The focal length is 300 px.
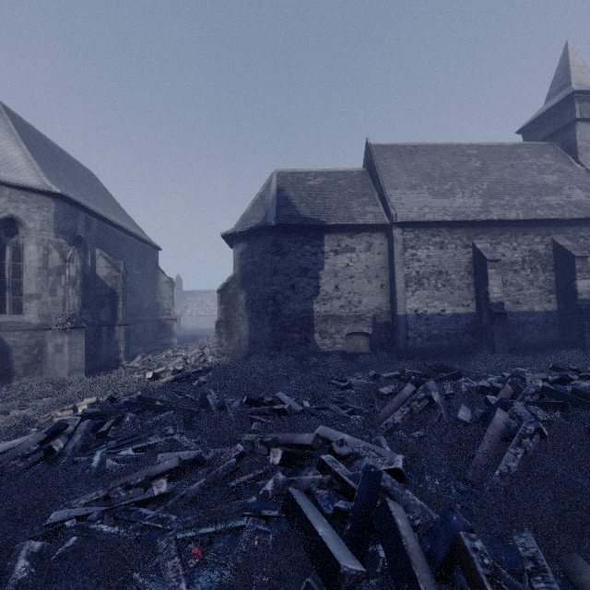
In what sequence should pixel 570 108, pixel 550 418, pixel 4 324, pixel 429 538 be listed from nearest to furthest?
pixel 429 538 < pixel 550 418 < pixel 4 324 < pixel 570 108

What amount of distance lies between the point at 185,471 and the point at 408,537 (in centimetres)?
301

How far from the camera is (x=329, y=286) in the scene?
15.3m

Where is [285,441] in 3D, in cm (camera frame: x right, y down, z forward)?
(-16, 241, 486)

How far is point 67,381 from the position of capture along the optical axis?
10.8 meters

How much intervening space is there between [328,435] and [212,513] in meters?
2.11

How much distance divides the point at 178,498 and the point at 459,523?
10.5 feet

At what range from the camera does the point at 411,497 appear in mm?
3281

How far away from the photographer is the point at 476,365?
12172mm

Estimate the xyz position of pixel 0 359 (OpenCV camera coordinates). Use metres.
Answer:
(-10.29, 2.24, 10.30)

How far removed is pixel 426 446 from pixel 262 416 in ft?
11.5

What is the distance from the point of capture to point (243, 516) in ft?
11.6

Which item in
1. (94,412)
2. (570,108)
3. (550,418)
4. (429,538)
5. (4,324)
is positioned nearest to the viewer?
(429,538)

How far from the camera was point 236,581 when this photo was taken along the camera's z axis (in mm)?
2436

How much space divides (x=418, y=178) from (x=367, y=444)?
54.6 feet

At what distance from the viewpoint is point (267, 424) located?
567 centimetres

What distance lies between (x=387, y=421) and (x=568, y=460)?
2642 millimetres

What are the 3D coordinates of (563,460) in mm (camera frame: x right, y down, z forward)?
(3704, 2281, 4066)

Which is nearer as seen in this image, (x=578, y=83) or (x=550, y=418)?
(x=550, y=418)

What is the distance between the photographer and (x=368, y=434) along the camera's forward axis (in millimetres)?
5488

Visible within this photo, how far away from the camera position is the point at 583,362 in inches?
432

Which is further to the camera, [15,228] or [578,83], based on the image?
[578,83]

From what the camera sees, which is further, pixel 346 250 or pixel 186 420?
pixel 346 250
